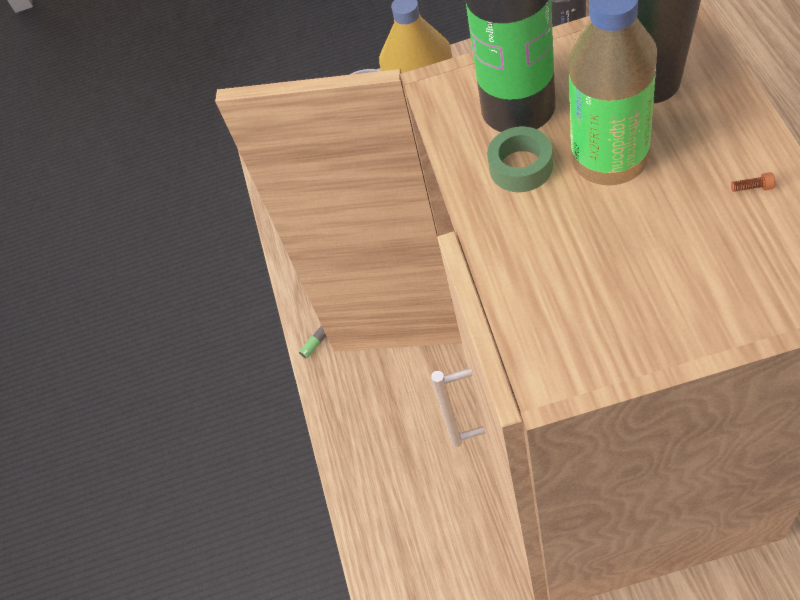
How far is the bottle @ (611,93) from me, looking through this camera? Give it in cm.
Around 63.1 centimetres
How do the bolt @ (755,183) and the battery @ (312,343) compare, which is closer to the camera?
The bolt
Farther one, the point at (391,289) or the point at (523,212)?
The point at (391,289)
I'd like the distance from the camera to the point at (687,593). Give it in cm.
Around 99.4 centimetres
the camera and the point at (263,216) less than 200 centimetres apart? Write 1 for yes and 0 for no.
1
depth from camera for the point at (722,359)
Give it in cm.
Around 62.4 centimetres
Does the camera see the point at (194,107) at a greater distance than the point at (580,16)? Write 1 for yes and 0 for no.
1
